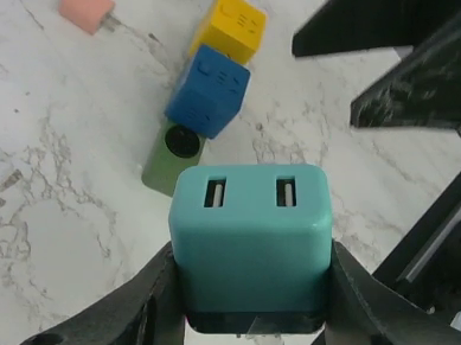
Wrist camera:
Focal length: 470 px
bigger irl out of the blue plug at (x=210, y=91) and the teal plug at (x=249, y=225): the blue plug
For the yellow plug at (x=234, y=24) versus the blue plug at (x=210, y=91) in the camera frame, the vertical direction is up.
the teal plug at (x=249, y=225) is the destination; in depth from the camera, the blue plug at (x=210, y=91) goes closer
the teal plug at (x=249, y=225) is the destination; in depth from the camera, the yellow plug at (x=234, y=24) goes closer
Toward the teal plug at (x=249, y=225), the blue plug at (x=210, y=91) must move in the image in this vertical direction: down.
